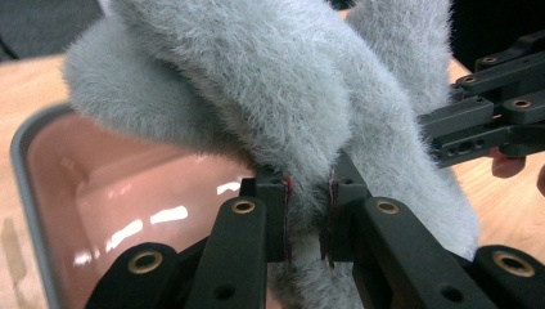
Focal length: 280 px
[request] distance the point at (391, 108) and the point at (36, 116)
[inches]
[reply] 9.2 inches
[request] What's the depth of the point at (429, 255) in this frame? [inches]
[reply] 2.1 inches
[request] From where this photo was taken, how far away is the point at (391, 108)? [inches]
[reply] 3.5 inches
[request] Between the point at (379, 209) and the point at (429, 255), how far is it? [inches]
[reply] 0.7 inches
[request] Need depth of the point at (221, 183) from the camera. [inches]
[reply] 11.5 inches
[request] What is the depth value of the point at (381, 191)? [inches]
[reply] 3.8 inches
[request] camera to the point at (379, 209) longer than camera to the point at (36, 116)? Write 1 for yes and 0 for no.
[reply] 0
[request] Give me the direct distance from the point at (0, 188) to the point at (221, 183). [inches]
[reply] 7.4 inches
